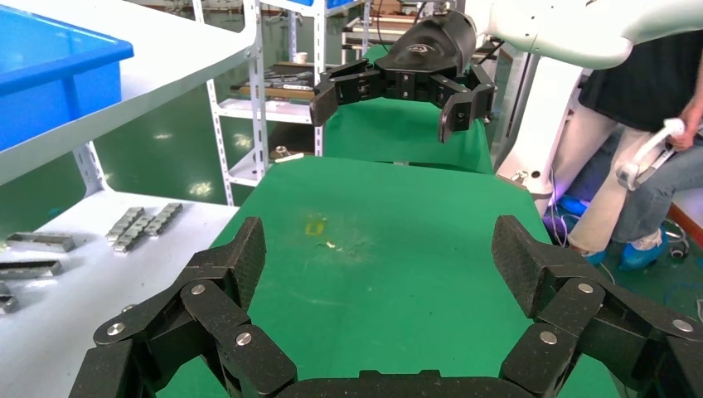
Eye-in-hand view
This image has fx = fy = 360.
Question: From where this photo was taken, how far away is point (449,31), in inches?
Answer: ~14.2 in

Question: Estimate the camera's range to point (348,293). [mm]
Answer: ~550 mm

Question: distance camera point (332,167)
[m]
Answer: ~0.898 m

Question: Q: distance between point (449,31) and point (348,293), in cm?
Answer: ~37.8 cm

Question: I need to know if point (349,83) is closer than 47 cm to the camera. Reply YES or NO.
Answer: YES

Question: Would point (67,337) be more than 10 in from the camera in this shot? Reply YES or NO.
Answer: YES

